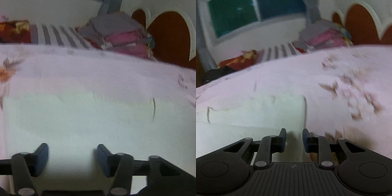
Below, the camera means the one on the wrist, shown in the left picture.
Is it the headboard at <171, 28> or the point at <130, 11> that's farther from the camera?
the point at <130, 11>

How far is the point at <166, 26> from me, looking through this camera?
1.37 m

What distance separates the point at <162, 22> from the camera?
1.40 m

